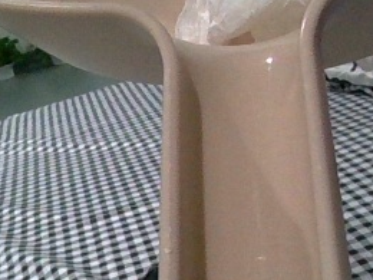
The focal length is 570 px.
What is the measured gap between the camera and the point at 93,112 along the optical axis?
138.5cm

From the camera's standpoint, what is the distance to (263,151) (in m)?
0.10

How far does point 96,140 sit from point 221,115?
1.11 metres

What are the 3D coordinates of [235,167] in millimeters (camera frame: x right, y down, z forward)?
(9, 5, 101)

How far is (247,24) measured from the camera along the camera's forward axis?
0.436ft

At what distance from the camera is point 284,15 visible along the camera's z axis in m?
0.13

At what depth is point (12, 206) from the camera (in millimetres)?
999

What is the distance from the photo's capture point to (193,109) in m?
0.10

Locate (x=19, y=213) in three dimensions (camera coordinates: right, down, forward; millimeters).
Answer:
(-281, 124, 963)

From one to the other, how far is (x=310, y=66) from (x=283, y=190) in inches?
0.83

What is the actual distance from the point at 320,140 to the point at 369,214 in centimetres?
66.9

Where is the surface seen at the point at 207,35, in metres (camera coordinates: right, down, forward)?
(0.005, -0.026, 0.144)

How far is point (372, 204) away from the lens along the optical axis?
2.423 feet

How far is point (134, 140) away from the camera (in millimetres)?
1147

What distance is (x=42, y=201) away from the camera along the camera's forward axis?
0.98 m
